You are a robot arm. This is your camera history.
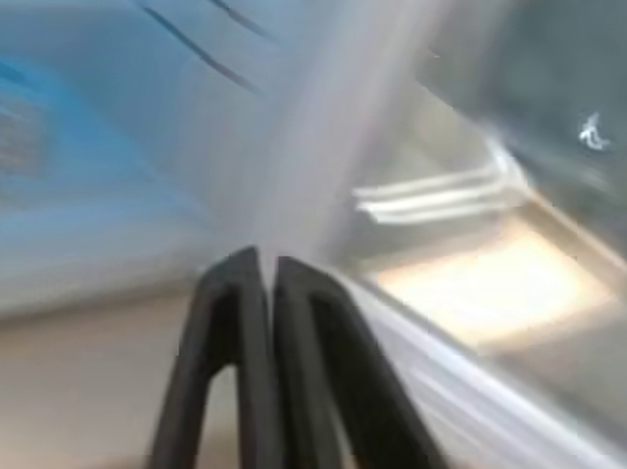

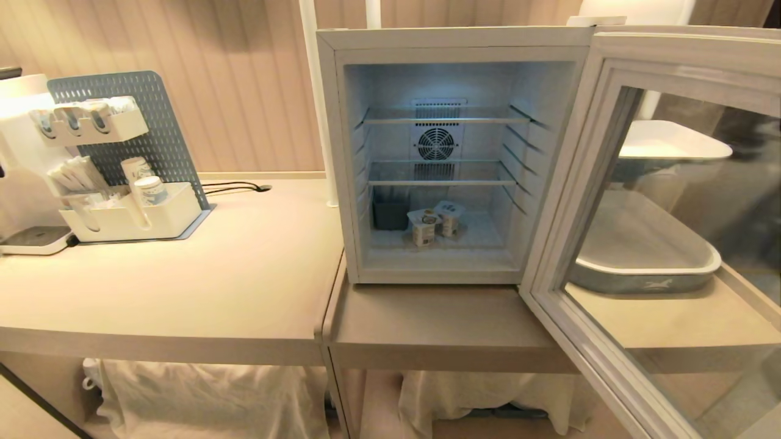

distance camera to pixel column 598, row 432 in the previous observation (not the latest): 639 millimeters
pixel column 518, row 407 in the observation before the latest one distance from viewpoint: 665 millimeters
